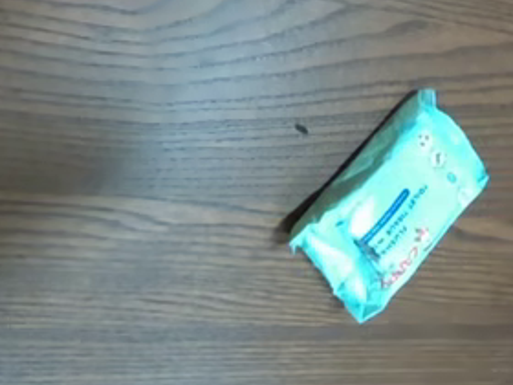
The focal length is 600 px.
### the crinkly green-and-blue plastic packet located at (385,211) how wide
2.7 in wide.

